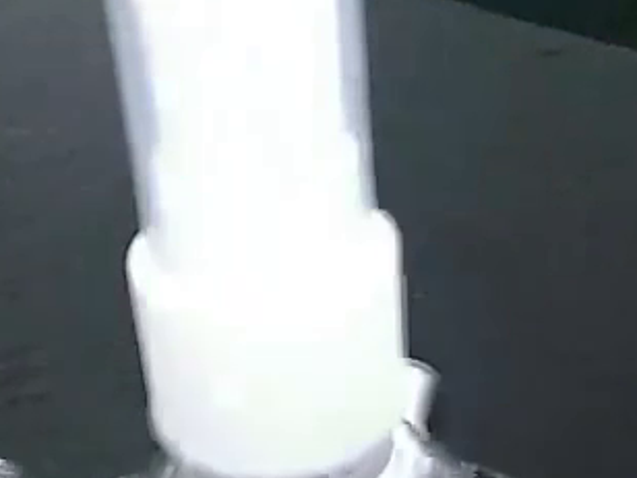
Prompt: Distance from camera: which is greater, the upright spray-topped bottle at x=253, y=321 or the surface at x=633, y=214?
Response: surface at x=633, y=214

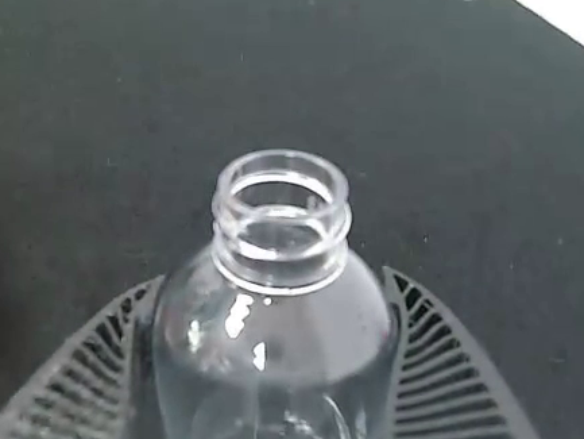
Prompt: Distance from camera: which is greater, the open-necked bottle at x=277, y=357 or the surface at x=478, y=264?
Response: surface at x=478, y=264

